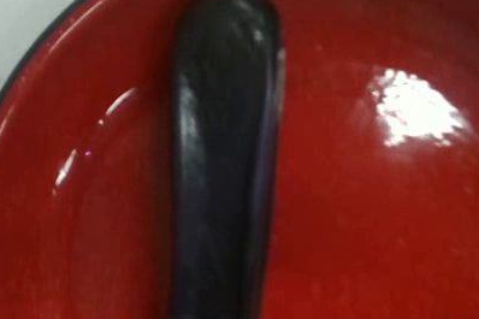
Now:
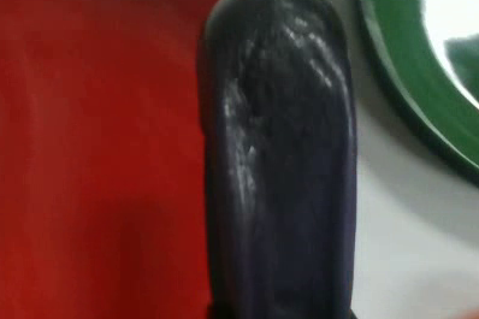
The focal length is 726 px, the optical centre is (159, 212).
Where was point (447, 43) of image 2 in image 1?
out of view
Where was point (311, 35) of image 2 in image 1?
moved
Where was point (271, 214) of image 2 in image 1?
moved
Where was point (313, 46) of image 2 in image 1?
moved
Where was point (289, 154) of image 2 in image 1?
moved
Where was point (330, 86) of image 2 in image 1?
moved
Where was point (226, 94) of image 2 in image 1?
moved
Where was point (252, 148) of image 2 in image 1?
moved
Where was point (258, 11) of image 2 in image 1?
moved
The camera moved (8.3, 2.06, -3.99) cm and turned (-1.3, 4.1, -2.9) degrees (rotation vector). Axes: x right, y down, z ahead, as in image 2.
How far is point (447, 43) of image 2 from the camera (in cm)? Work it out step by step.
In image 1: out of view, so can't triangulate
Estimated depth ≈ 30.9 cm
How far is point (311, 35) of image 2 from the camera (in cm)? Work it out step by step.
In image 1: it moved, so can't triangulate
Estimated depth ≈ 14.5 cm
